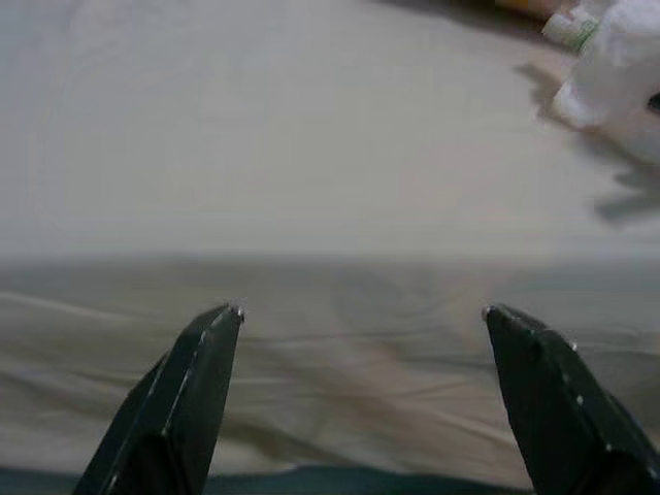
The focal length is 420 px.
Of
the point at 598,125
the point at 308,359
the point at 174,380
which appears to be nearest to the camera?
the point at 174,380

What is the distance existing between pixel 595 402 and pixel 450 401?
193 mm

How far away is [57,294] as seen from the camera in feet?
0.64

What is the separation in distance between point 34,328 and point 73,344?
1.9 centimetres

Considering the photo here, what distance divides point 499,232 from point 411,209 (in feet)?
0.14

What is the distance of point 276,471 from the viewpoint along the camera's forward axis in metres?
0.32

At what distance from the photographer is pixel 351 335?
21.5 cm

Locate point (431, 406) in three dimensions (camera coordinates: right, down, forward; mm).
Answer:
(57, 98, 254)

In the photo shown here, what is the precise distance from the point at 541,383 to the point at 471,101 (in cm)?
24.9

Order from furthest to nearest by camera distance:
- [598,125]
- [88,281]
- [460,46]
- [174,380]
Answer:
[460,46]
[598,125]
[88,281]
[174,380]

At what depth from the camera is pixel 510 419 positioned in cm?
9.4

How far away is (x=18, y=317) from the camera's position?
20.1cm

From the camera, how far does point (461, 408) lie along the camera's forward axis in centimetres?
25.5

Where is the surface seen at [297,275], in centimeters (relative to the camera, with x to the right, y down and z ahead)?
(-1.8, 1.5, 19.9)

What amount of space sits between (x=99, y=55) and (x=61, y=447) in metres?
0.29

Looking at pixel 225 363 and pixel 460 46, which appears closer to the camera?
pixel 225 363

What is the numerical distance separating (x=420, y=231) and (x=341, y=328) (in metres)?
0.06

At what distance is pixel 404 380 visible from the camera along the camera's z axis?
237mm

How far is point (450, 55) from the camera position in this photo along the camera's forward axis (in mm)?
346

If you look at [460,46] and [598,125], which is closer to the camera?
[598,125]

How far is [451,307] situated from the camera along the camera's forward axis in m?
0.21

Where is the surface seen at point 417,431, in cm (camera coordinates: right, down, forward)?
(5.2, 12.1, 27.1)

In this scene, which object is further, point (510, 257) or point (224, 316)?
point (510, 257)
